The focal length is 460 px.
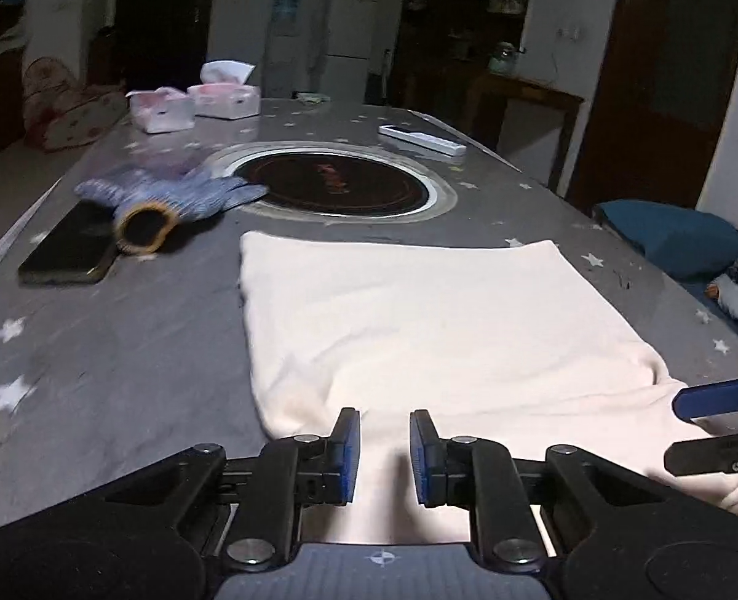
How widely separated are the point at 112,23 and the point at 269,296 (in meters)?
4.983

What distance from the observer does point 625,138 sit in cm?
212.5

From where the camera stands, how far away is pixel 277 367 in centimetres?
23.5

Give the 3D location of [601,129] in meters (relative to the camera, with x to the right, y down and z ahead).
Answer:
(1.304, -0.971, 2.216)

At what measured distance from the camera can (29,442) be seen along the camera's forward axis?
6.69 inches

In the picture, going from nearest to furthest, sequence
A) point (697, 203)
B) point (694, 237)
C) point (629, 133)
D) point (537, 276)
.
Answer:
1. point (537, 276)
2. point (694, 237)
3. point (697, 203)
4. point (629, 133)

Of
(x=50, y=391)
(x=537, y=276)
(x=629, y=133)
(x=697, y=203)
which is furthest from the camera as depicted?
(x=629, y=133)

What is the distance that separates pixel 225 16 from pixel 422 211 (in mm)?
4681

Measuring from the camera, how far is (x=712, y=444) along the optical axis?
16.3cm

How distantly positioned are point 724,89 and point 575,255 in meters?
1.950

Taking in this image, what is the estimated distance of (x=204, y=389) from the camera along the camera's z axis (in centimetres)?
22.6

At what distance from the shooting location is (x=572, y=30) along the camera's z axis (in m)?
2.253

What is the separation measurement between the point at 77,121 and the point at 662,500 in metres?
3.676

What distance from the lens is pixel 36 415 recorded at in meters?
0.185

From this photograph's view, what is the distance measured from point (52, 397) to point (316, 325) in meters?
0.161

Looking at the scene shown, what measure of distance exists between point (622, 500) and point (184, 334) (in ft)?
0.812

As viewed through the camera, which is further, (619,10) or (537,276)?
(619,10)

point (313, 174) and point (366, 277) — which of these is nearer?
point (366, 277)

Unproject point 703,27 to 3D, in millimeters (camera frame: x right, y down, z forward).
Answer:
(1624, -1358, 1486)

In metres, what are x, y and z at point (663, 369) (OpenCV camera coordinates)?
(0.208, 0.049, 0.273)

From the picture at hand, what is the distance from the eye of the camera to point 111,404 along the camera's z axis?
204mm

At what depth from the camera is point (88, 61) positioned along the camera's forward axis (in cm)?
319.7

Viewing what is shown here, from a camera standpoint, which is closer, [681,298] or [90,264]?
[90,264]
